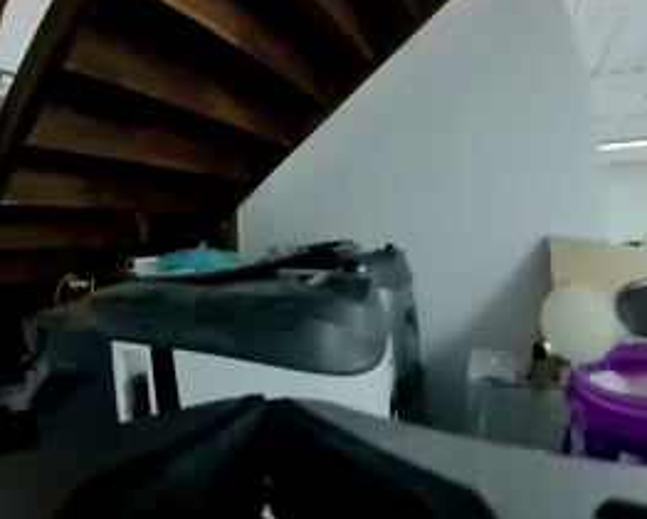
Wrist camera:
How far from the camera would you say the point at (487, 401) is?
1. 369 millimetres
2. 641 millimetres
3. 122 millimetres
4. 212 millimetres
2.
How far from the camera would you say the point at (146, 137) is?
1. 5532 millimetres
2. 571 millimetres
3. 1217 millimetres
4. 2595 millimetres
3.
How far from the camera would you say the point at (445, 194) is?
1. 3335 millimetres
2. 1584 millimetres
2.
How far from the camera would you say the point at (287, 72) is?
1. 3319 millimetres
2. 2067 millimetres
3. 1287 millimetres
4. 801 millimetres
3.
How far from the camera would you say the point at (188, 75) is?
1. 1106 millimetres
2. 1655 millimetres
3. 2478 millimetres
1.
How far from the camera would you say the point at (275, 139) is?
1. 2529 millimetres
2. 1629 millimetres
2.
